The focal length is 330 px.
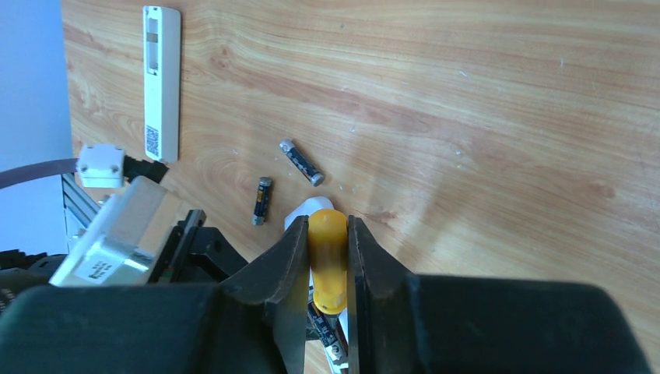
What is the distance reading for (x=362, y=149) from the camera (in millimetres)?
216

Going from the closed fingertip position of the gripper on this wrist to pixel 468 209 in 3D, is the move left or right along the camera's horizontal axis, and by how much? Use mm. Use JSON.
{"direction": "right", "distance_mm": 83}

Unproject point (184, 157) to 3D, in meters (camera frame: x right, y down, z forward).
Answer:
(-0.150, -0.030, 0.352)

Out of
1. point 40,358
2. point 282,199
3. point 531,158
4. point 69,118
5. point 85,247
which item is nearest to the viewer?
point 40,358

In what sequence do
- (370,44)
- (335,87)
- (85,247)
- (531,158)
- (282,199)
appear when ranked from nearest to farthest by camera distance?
(85,247), (531,158), (370,44), (335,87), (282,199)

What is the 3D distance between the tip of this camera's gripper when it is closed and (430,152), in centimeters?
8.4

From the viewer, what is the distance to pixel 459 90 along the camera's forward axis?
0.17m

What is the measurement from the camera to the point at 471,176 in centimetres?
17.7

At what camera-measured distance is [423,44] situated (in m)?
0.18

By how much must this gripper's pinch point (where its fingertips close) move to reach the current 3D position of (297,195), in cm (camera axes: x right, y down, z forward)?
(-1.6, -1.0, 10.9)

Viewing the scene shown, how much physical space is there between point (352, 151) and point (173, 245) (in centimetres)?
12.6

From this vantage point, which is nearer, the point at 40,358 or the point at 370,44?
the point at 40,358

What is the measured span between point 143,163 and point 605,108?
212mm

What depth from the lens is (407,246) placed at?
0.21 m

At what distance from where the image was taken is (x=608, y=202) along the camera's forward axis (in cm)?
14.3

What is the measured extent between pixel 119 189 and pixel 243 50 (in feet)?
1.10

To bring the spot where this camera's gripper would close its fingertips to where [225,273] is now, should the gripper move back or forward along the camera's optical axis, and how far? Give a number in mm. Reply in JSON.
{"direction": "forward", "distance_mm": 57}

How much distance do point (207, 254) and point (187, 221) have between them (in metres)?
0.04

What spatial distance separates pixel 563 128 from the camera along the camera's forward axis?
14.9 centimetres

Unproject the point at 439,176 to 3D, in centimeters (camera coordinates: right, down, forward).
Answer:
(6.3, -0.5, 18.7)

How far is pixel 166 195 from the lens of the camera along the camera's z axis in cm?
15.8

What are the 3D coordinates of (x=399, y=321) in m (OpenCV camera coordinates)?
(0.008, 0.015, 0.038)

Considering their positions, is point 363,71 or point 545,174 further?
point 363,71

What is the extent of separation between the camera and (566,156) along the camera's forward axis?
0.15 metres

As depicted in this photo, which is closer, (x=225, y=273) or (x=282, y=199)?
(x=225, y=273)

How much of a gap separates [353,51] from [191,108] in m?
0.19

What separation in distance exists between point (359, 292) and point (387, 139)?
0.486 ft
